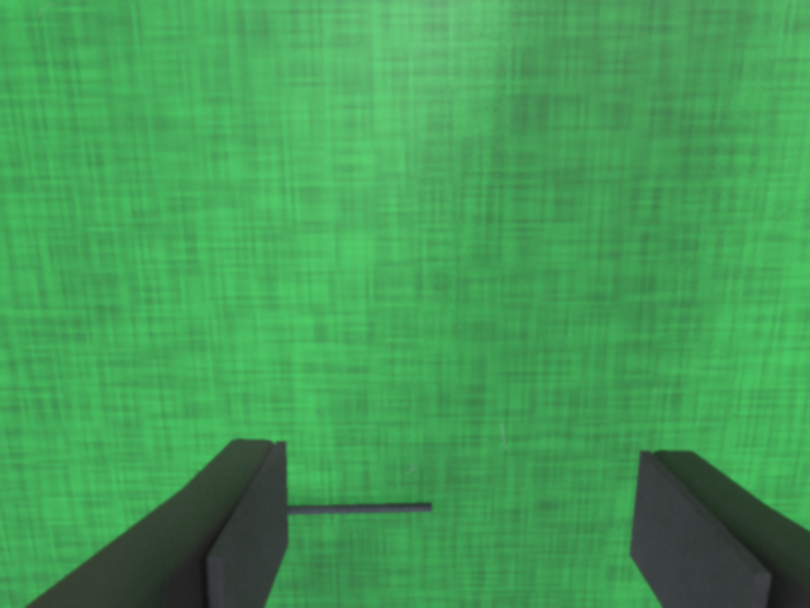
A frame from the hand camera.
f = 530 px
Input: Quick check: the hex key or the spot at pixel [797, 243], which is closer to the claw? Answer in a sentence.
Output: Between the hex key and the spot at pixel [797, 243], the end effector is closest to the hex key.
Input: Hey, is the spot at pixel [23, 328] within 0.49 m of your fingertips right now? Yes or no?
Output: yes
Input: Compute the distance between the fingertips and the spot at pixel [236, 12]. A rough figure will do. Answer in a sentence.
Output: The spot at pixel [236, 12] sits 0.18 m from the gripper's fingertips.
